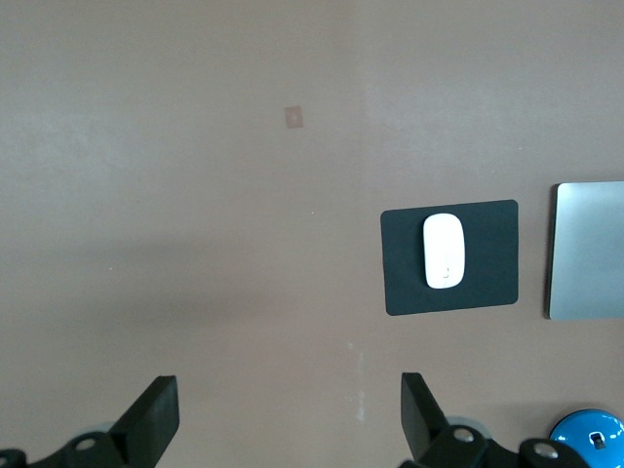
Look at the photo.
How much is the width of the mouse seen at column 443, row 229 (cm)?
Roughly 5.9 cm.

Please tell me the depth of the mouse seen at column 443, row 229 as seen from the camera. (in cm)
I'd say 54.7 cm.

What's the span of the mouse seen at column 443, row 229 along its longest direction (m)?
That's around 0.112 m.

